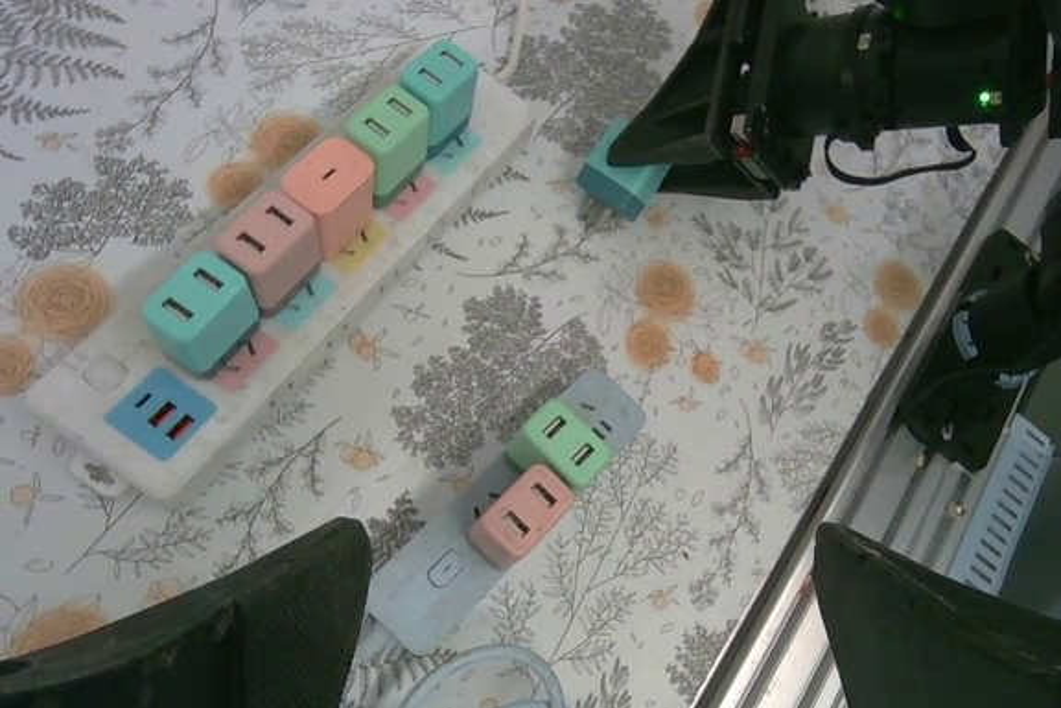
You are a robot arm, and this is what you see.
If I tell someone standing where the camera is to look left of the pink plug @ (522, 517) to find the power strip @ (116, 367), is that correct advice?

yes

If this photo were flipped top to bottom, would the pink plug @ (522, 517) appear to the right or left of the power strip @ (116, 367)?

right

